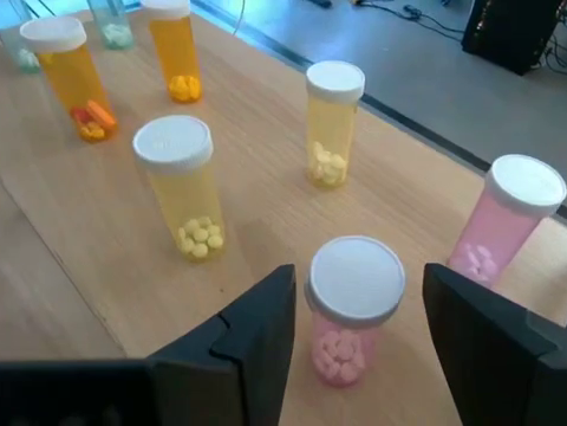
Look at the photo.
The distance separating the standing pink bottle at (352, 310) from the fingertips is 1.4 cm.
